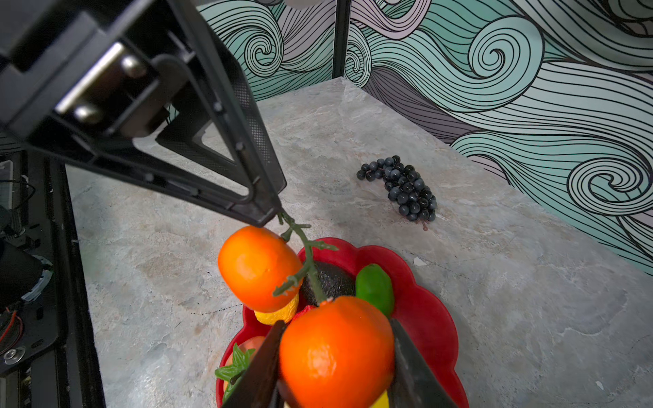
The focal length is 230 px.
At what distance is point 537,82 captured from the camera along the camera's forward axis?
431 mm

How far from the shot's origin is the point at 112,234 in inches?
13.89

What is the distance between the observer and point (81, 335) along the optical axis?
0.894 feet

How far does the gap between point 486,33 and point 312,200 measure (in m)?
0.466

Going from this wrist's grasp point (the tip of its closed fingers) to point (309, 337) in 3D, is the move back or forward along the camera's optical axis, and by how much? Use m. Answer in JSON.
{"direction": "back", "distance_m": 0.024}

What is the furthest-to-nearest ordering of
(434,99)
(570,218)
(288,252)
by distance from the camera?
(434,99)
(570,218)
(288,252)

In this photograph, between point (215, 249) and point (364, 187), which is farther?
point (364, 187)

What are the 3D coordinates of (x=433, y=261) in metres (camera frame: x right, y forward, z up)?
(0.158, 0.374, -0.092)

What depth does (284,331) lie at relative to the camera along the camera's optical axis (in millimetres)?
85

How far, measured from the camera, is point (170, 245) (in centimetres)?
35.0

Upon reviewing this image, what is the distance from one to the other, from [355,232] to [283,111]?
388mm

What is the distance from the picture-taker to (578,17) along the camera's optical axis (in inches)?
14.26

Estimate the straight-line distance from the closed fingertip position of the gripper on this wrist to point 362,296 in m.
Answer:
0.199

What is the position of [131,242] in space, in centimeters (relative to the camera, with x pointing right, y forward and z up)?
(-31.1, 34.8, -5.9)

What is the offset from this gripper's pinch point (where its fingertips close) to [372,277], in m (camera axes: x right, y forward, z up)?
(0.046, 0.190, -0.038)

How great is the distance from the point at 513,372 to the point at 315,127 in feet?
1.790

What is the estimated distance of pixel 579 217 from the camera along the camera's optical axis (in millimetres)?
458

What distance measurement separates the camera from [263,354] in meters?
0.072

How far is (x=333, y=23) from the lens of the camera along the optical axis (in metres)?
0.695

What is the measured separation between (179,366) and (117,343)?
0.081 m

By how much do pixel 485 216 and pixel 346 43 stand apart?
63.3 centimetres

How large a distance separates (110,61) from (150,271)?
1.139 ft

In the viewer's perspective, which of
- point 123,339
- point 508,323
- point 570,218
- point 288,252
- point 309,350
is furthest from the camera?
point 570,218

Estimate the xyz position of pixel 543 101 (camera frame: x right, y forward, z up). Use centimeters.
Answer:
(39.2, 43.4, 17.7)

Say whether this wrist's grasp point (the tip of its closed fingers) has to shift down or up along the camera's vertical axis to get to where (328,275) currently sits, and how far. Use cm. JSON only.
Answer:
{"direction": "down", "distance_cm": 3.4}

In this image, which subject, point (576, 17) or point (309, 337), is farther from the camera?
point (576, 17)

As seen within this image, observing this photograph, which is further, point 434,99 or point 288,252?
point 434,99
